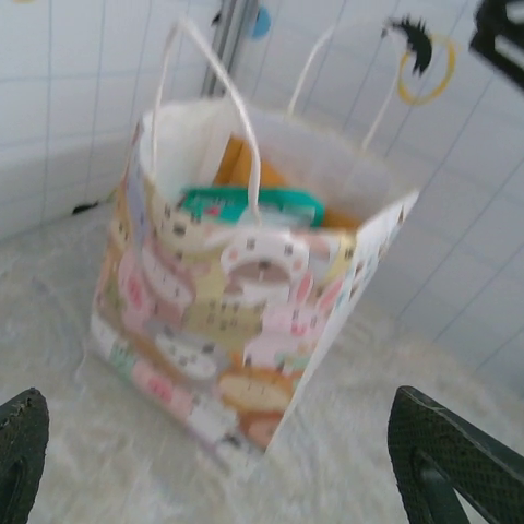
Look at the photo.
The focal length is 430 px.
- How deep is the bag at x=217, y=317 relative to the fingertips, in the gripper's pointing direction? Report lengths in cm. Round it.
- 17 cm.
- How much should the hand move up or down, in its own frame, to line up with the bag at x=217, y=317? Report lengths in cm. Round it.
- Down by 9 cm.
